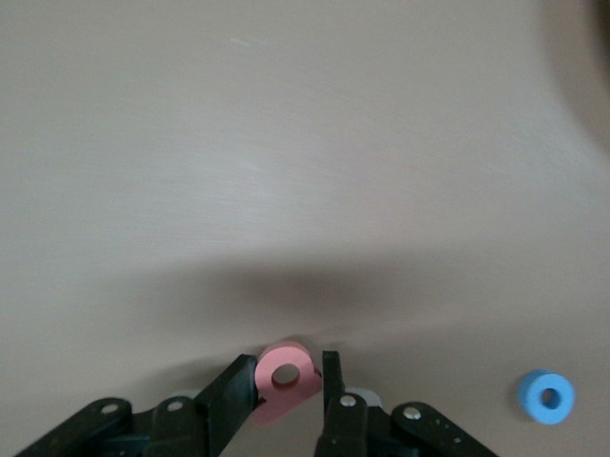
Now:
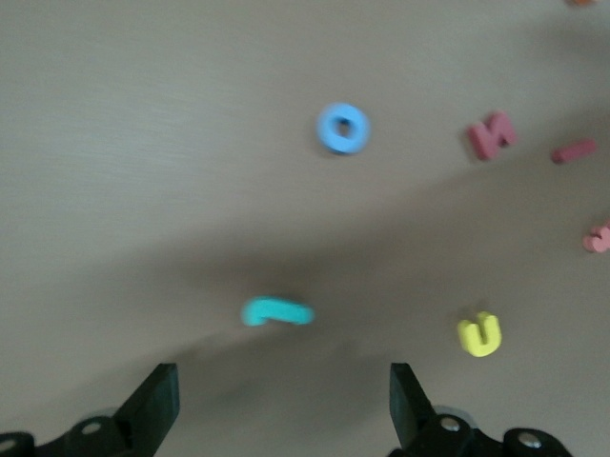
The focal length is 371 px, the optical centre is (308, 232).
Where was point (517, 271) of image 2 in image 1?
out of view
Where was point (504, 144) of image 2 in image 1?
out of view
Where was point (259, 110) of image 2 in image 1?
[459, 368]
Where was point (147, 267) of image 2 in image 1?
out of view
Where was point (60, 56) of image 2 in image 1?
[283, 314]
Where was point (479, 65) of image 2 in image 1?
out of view
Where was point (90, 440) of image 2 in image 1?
on the gripper
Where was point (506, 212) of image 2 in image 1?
out of view
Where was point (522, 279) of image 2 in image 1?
out of view
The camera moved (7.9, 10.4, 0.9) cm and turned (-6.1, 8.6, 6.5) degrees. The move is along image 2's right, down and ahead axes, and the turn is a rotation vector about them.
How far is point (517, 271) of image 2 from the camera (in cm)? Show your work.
In image 1: out of view, so can't triangulate
Estimated depth ≈ 24.1 cm
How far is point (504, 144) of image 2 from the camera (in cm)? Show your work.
In image 1: out of view, so can't triangulate
Estimated depth ≈ 22.5 cm
